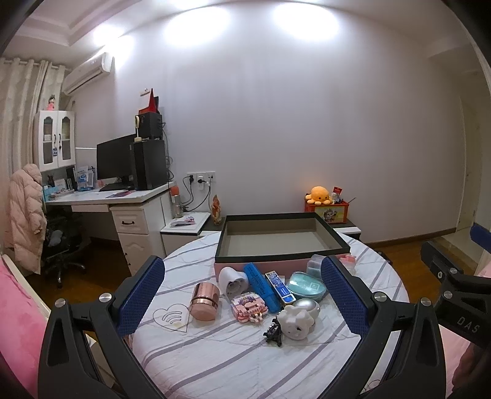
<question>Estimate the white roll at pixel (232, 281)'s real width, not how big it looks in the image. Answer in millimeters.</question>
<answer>55 millimeters</answer>
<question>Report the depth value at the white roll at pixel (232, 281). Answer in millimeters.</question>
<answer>300 millimeters</answer>
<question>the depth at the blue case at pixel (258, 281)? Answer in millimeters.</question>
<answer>308 millimeters</answer>
